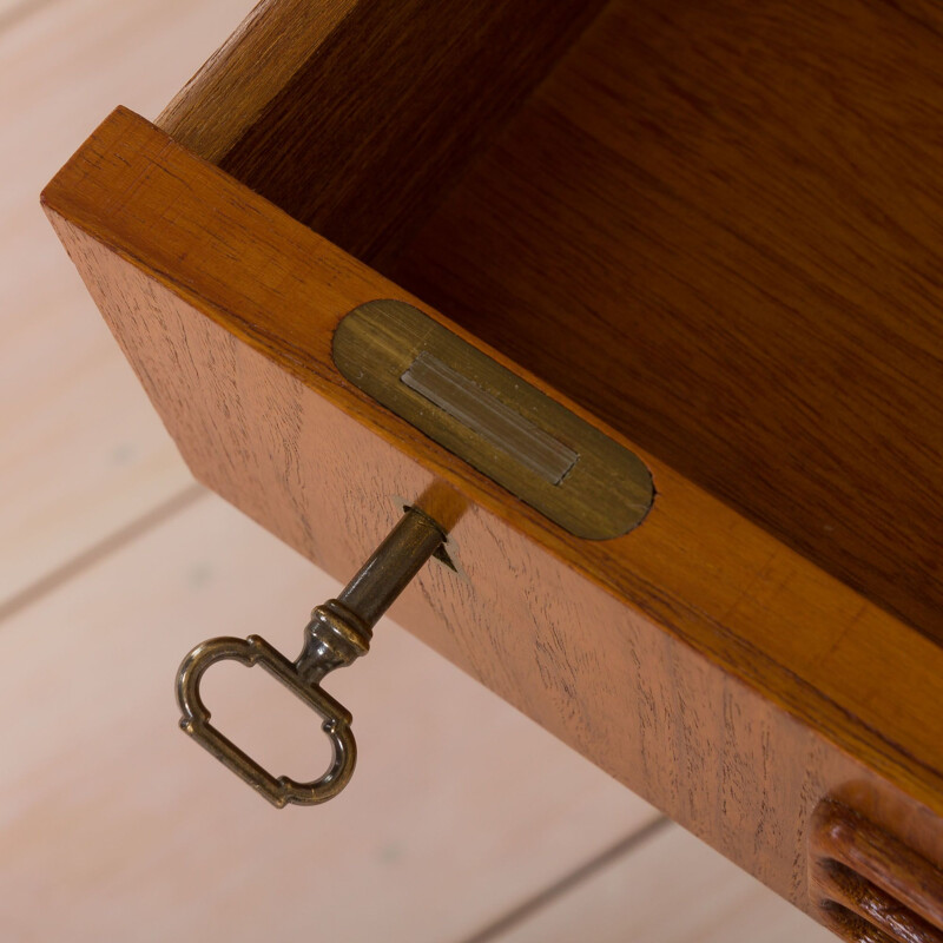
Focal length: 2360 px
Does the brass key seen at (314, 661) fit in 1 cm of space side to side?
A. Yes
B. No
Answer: B.
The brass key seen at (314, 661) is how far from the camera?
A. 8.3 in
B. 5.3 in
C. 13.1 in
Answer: C.
